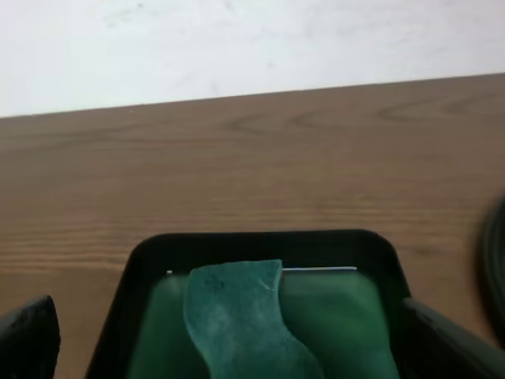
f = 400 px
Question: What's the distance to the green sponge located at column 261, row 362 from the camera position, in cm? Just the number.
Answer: 22.5

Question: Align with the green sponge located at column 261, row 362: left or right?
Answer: right

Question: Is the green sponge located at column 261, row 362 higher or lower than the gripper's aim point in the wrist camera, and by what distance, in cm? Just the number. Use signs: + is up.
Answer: -12.1

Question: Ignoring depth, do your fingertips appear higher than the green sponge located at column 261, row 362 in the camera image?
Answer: yes

